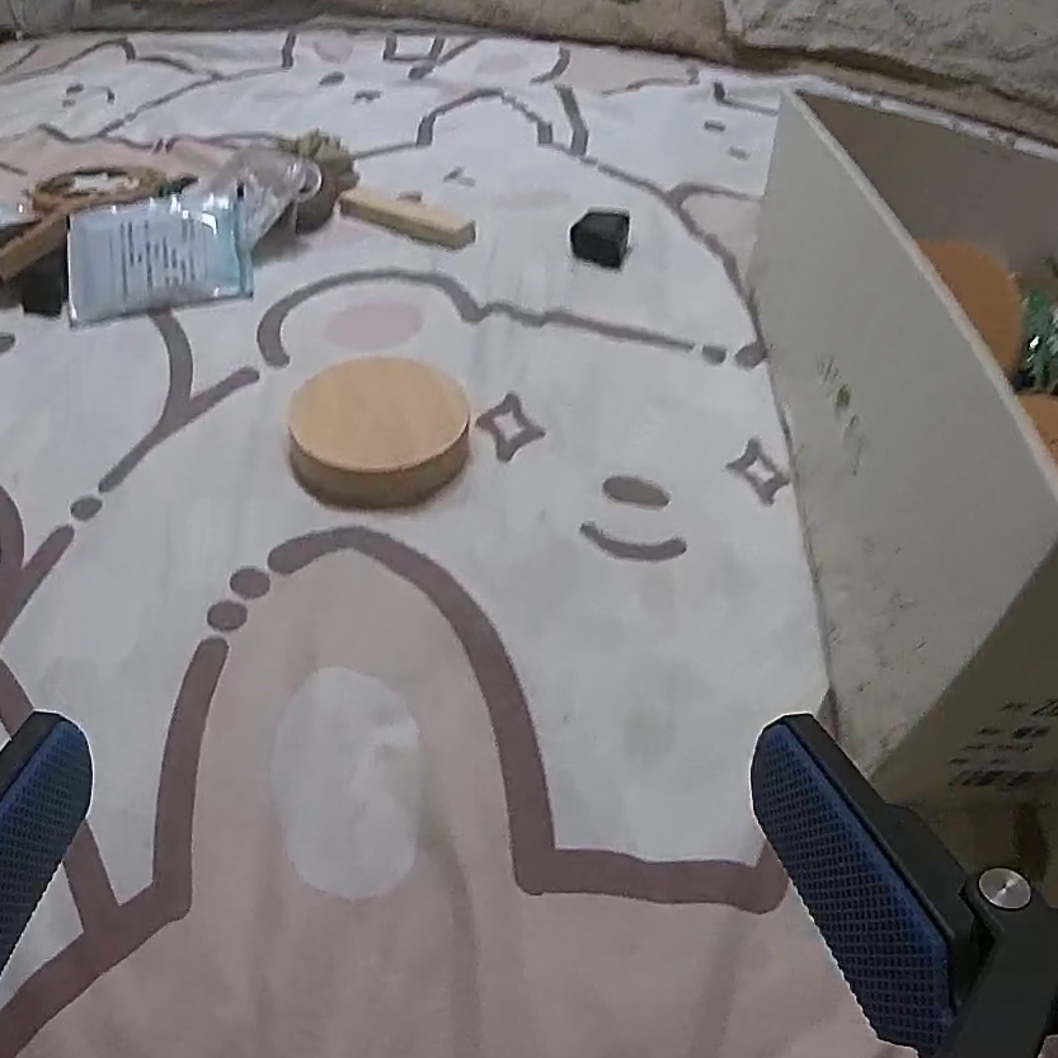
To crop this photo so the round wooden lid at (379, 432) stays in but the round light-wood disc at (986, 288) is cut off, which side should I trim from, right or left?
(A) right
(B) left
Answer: (A)
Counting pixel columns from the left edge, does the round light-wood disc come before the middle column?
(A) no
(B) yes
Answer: (A)
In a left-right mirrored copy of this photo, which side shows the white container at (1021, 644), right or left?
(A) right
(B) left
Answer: (B)
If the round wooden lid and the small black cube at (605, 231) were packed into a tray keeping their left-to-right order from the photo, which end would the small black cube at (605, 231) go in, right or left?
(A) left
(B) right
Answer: (B)
